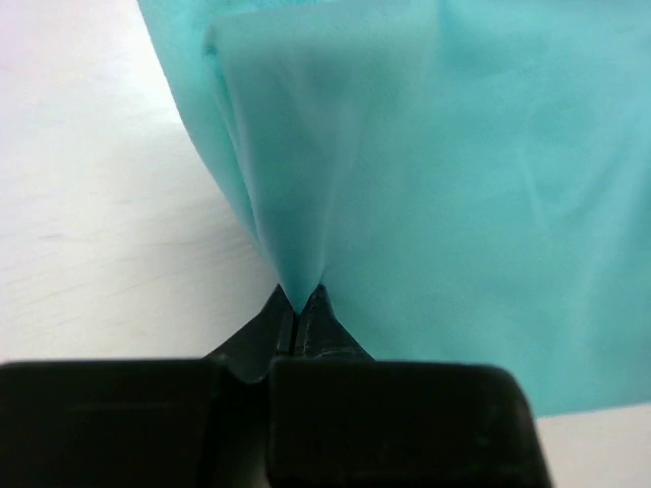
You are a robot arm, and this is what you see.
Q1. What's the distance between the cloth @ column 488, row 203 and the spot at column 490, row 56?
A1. ~6 centimeters

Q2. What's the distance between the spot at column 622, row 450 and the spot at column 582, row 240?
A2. ~16 centimeters

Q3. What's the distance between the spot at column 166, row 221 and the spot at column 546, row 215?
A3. ~17 centimeters

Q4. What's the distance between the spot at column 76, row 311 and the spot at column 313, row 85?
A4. ~15 centimeters

